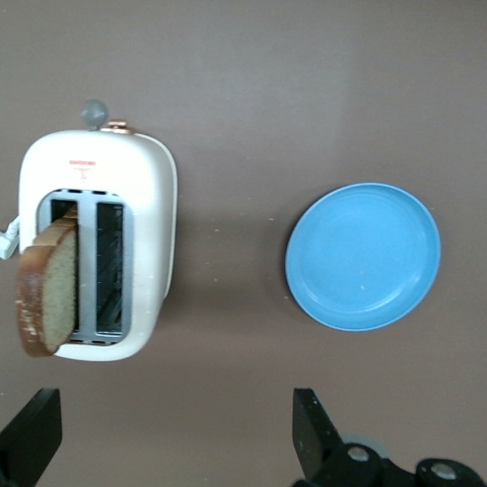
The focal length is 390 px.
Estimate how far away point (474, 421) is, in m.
0.589
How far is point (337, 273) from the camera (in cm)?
52.6
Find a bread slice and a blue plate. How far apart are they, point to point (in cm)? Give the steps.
Bread slice: at (45, 301), depth ≈ 30.4 cm
Blue plate: at (363, 256), depth ≈ 52.1 cm
Offset across the image ≈ 33.8 cm
Depth offset = 52.1 - 30.4 = 21.7 cm
Total distance = sqrt(offset across the image^2 + depth offset^2) = sqrt(33.8^2 + 21.7^2) = 40.2 cm
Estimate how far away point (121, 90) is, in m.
0.479
